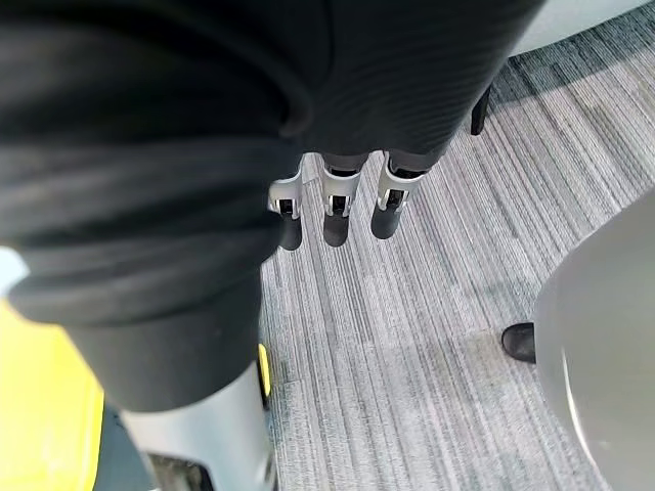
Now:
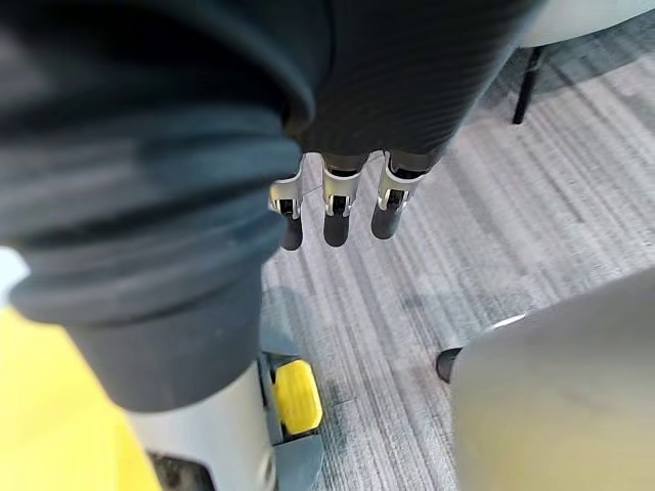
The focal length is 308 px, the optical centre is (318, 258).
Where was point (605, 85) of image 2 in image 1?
[569, 95]
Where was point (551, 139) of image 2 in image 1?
[504, 152]
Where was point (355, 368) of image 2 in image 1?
[306, 353]
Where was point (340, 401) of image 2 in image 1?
[290, 379]
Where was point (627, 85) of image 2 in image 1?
[592, 95]
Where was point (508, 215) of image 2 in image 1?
[451, 225]
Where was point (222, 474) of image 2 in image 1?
on the gripper
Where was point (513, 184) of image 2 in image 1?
[461, 196]
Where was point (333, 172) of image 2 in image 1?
on the gripper
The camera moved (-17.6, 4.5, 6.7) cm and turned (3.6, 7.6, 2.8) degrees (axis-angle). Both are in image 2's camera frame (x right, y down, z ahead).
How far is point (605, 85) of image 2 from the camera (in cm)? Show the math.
In image 1: (569, 95)
Lens distortion: too large to triangulate
Depth ≈ 57.4 cm
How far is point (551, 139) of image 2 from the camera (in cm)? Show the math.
In image 1: (504, 152)
Lens distortion: small
With the camera's turn undone = (504, 152) rotated by (-3.6, -7.6, -2.8) degrees = (445, 172)
Parallax in x = 445 − 551 = -106 px
Pixels from centre = 445 − 318 = 127 px
Depth = (focal length × move right − pixels from centre × move ahead) ÷ parallax = (308 × (-17.6) − 127 × 6.7) ÷ (-106) = (-5420.8 − 850.9) ÷ (-106) = -6271.7 ÷ (-106) = 59.2 cm
